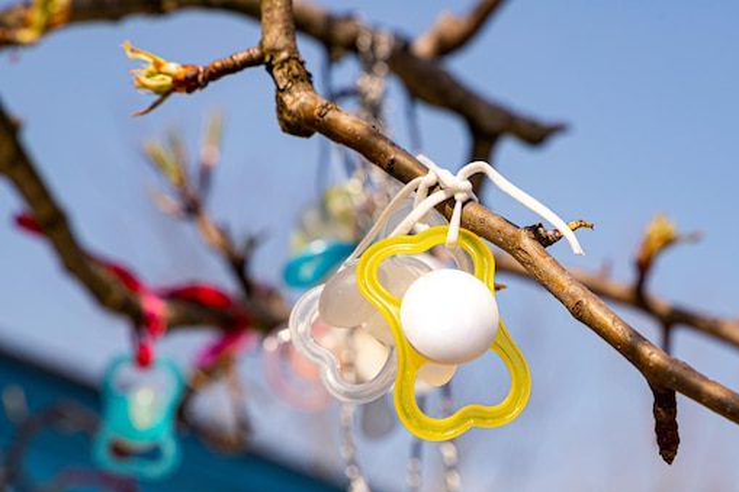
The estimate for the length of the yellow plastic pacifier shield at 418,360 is 4.3 centimetres.
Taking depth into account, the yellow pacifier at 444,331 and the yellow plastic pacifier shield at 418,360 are 2.0 centimetres apart.
